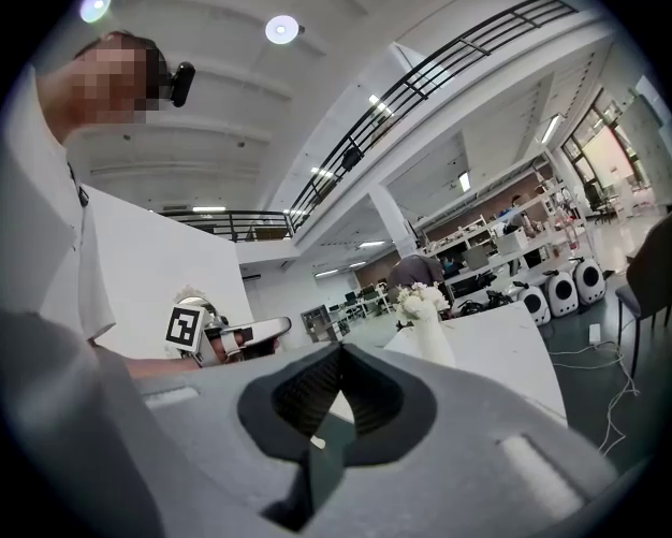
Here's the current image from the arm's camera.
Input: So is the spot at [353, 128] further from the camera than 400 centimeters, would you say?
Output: no
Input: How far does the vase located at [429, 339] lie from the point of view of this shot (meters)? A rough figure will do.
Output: Around 0.38 meters.
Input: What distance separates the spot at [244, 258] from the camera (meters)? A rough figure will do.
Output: 3.17 meters.
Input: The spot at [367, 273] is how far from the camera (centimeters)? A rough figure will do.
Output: It's about 601 centimeters away.
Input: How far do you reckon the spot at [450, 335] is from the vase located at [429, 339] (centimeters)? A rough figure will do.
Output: Estimated: 40 centimeters.
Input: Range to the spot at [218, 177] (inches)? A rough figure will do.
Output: About 169 inches.
